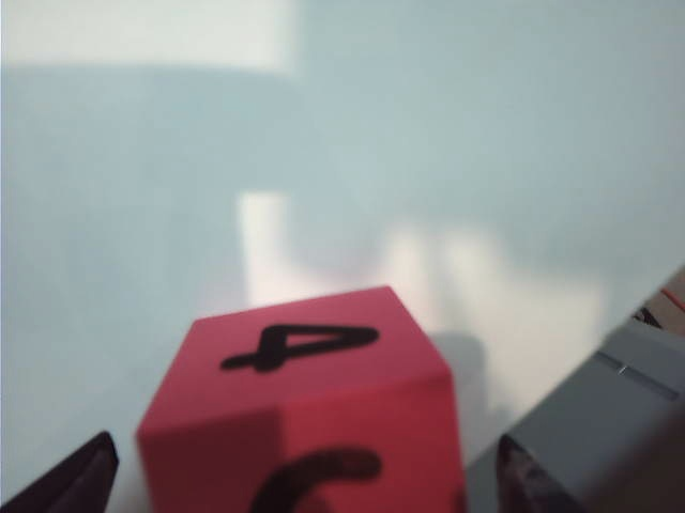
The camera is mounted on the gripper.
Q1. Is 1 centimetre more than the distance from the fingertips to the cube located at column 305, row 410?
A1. No.

